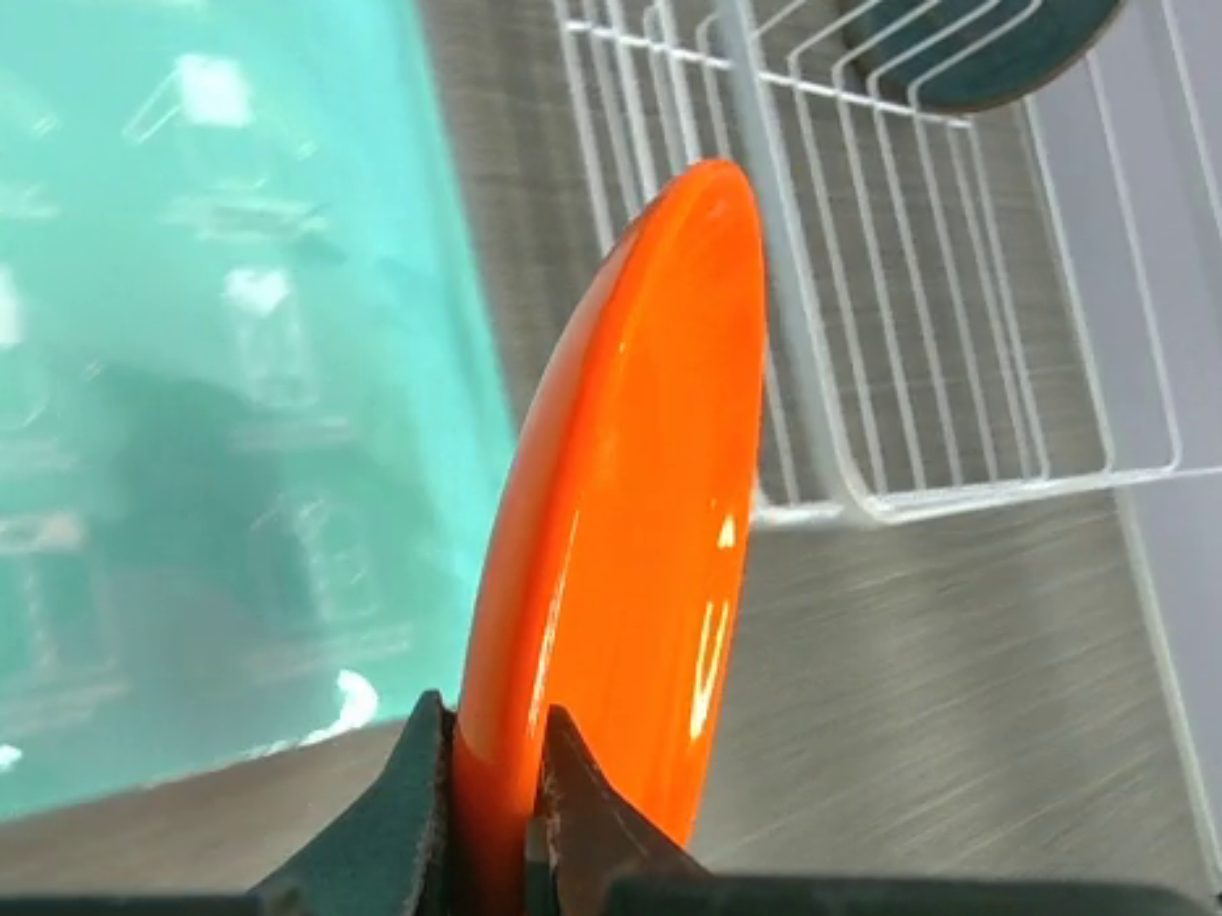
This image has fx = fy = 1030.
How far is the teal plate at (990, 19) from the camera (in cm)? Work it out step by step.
Physical span ~ 12.1 cm
Edges: (843, 41), (1097, 41)
Span in pixels = 1097 - 843 = 254 px
Depth = focal length * physical span / span in pixels = 1030 * 12.1 / 254 = 49.1 cm
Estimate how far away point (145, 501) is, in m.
0.292
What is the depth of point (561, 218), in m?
0.398
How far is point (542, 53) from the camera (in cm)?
40.7
